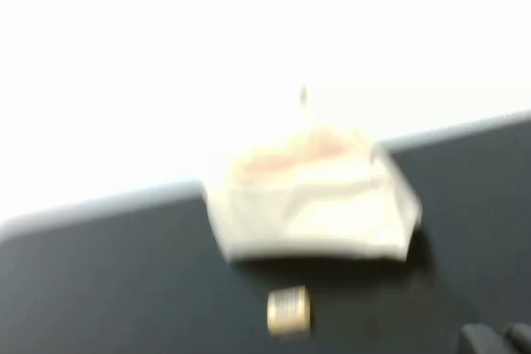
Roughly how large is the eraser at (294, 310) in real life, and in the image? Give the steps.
Actual size: about 3.2 cm
Edges: (267, 314), (310, 308)
Size in pixels = sqrt((310 - 267)^2 + (314 - 308)^2) = 43 px
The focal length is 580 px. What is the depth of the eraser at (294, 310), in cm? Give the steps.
Distance from the camera = focal length * actual size / size in pixels = 580 * 3.2 / 43 = 43.2 cm
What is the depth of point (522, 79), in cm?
54.5
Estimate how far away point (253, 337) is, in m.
0.409
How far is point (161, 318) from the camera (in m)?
0.456
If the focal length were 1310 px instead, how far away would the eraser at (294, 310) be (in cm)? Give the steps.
Distance from the camera = focal length * actual size / size in pixels = 1310 * 3.2 / 43 = 97.5 cm
